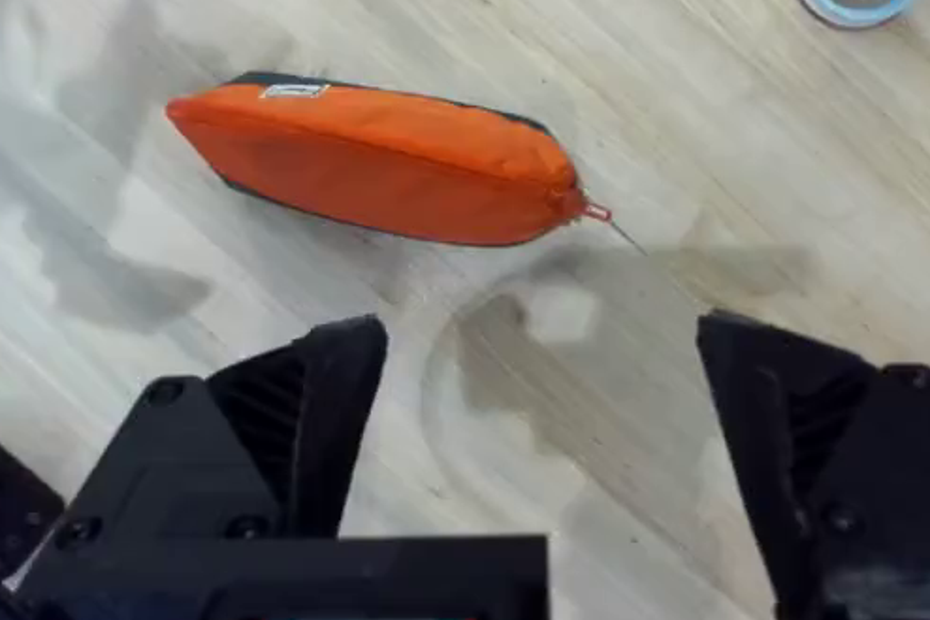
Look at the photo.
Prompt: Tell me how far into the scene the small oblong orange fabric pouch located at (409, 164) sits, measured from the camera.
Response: 36.7cm.

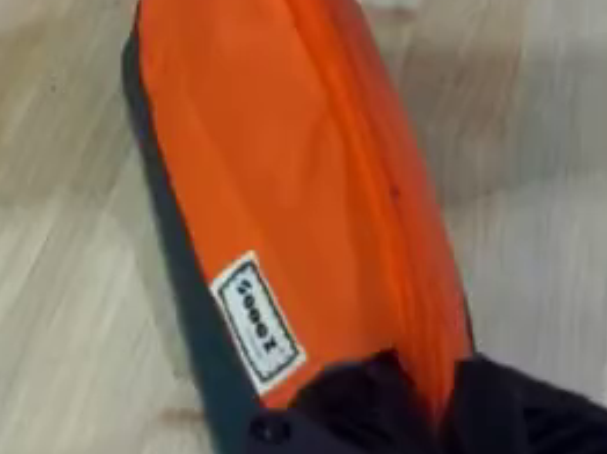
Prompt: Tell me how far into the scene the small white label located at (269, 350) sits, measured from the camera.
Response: 22.3cm.

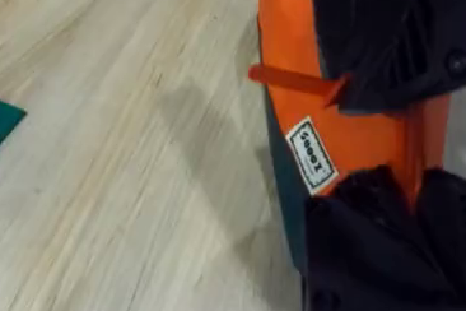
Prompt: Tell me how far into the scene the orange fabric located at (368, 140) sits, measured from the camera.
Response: 19.4cm.

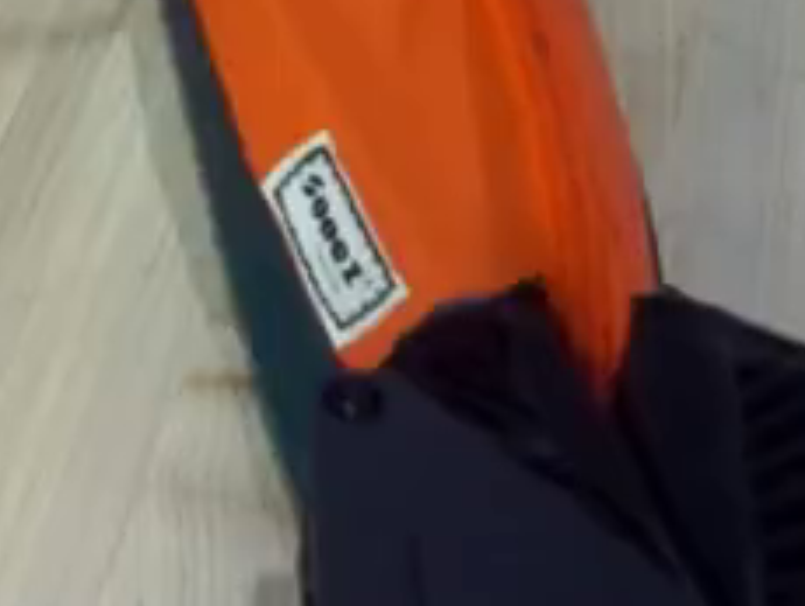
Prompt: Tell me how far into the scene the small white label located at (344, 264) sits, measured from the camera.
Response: 22.1cm.

